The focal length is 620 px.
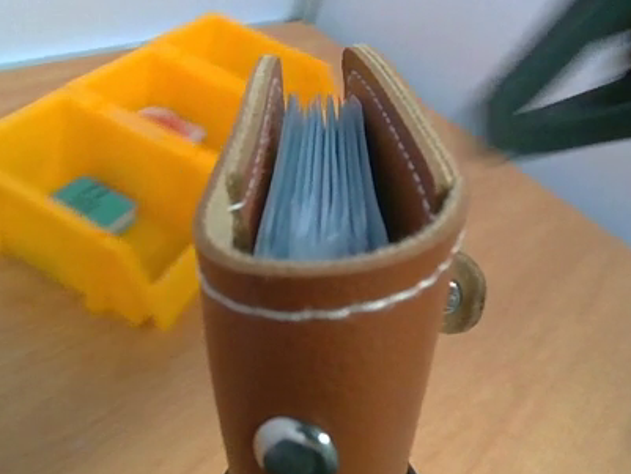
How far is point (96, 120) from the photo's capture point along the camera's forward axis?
1.573 feet

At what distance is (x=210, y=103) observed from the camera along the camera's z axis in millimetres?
578

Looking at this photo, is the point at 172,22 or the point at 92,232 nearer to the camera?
the point at 92,232

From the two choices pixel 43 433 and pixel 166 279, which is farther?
pixel 166 279

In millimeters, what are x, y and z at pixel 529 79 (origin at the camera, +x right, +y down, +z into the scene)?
(51, -38, 149)

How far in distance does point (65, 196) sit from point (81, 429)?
0.646 ft

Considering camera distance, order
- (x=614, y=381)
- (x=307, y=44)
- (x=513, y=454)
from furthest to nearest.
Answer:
(x=307, y=44), (x=614, y=381), (x=513, y=454)

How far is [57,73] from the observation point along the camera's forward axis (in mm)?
640

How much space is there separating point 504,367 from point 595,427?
85 mm

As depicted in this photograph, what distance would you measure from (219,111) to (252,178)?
0.535 m

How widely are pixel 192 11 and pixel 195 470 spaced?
61.2 centimetres

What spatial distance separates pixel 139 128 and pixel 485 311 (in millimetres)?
335

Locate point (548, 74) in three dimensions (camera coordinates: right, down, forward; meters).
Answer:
(0.056, -0.039, 0.150)

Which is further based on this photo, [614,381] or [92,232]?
[614,381]

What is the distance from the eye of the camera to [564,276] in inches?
24.90

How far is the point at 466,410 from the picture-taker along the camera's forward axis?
0.464 metres

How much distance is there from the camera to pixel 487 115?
15.1cm

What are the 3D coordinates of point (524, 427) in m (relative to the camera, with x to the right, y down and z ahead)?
(0.162, 0.147, 0.467)

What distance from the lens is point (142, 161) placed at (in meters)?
0.483

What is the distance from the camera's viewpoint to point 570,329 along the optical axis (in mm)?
570

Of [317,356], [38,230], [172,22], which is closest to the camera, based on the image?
[317,356]

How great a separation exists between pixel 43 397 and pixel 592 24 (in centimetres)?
35.9

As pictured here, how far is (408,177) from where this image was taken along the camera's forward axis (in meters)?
0.060
